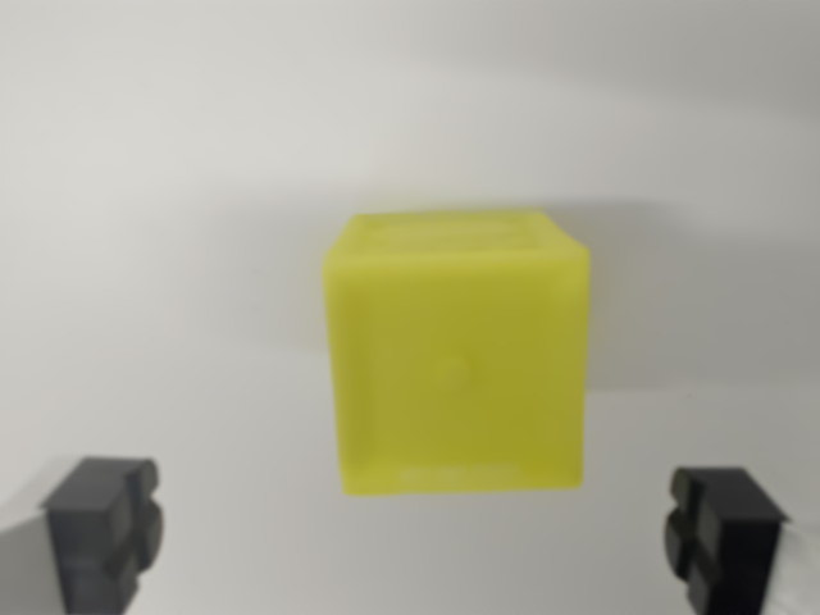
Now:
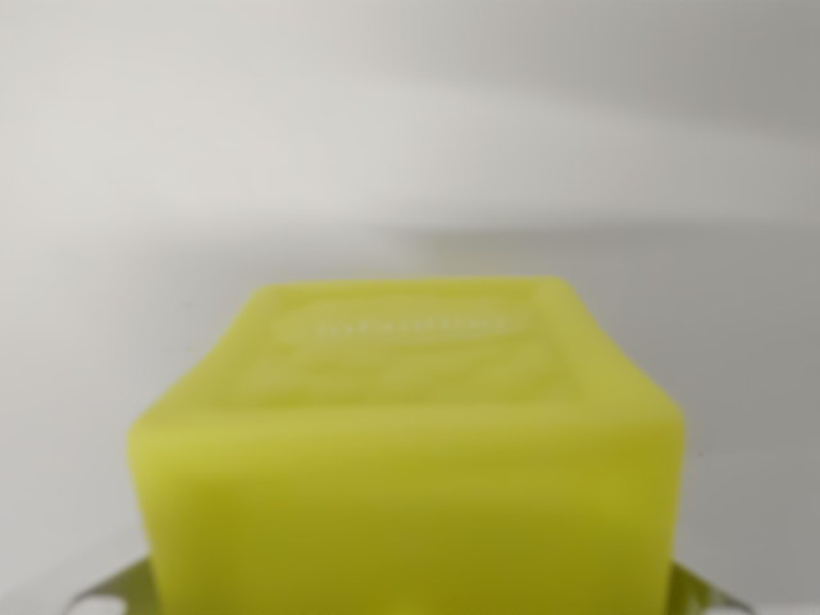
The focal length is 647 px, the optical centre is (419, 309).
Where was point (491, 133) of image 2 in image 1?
[510, 123]
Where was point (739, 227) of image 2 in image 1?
[718, 199]
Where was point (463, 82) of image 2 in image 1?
[486, 80]
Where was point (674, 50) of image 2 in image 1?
[661, 51]
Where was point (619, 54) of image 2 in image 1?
[616, 55]
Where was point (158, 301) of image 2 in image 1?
[229, 269]
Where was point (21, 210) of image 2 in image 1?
[116, 192]
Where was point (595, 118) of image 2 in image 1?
[596, 109]
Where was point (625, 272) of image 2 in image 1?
[623, 238]
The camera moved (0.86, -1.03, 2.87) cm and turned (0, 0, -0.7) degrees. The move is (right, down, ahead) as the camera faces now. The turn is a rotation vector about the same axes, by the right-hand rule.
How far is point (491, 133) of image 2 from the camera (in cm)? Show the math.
In image 1: (510, 123)
Lens distortion: small
With the camera's turn undone = (510, 123) rotated by (0, 0, 0.7) degrees = (512, 124)
Disparity in x = 512 - 491 = 21 px
Pixels from centre = 512 - 419 = 93 px
Depth = (focal length * move right - pixels from centre * move ahead) / disparity = (647 * 0.86 - 93 * 2.87) / 21 = (556.42 - 266.91) / 21 = 289.51 / 21 = 13.8 cm
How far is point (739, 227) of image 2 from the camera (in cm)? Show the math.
In image 1: (718, 199)
Lens distortion: small
With the camera's turn undone = (718, 199) rotated by (0, 0, 0.7) degrees = (719, 203)
Disparity in y = 203 - 227 = -24 px
Pixels from centre = 203 - 309 = -106 px
Depth = (focal length * move down - pixels from centre * move ahead) / disparity = (647 * (-1.03) - (-106) * 2.87) / (-24) = (-666.41 - (-304.22)) / (-24) = -362.19 / (-24) = 15.1 cm
